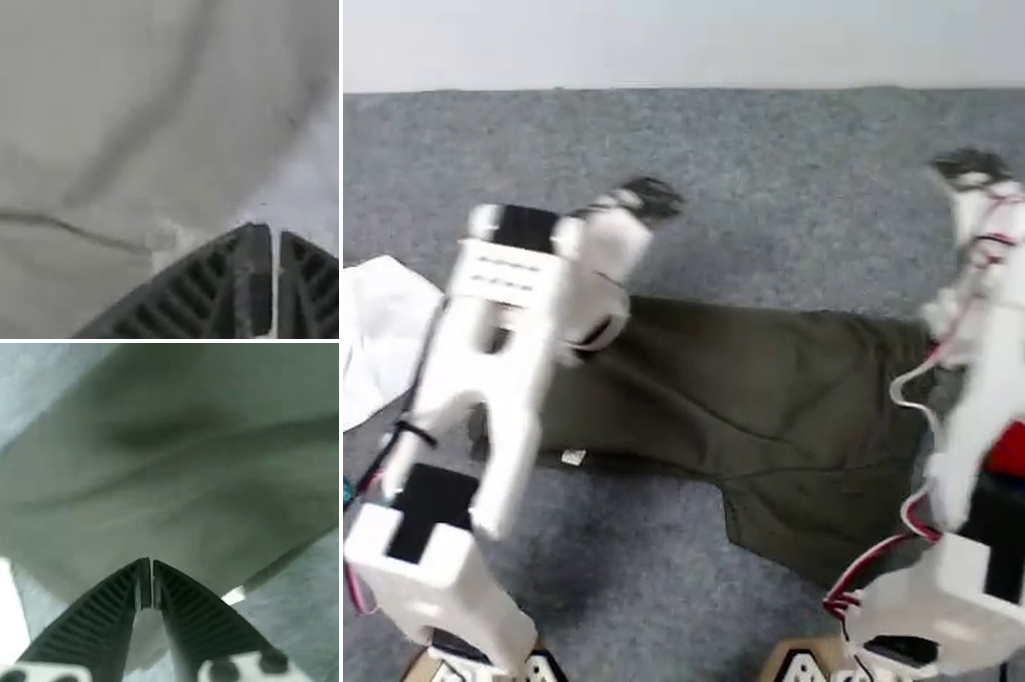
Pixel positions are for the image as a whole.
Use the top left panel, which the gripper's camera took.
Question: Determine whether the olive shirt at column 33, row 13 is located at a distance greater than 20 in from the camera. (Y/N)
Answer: N

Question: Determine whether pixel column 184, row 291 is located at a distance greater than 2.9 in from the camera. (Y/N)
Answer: Y

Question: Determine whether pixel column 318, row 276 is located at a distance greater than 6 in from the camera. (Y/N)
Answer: N

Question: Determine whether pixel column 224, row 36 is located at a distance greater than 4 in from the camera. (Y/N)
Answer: Y

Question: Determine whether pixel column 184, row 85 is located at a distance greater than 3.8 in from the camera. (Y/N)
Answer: Y

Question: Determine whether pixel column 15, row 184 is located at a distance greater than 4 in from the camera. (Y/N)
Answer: Y

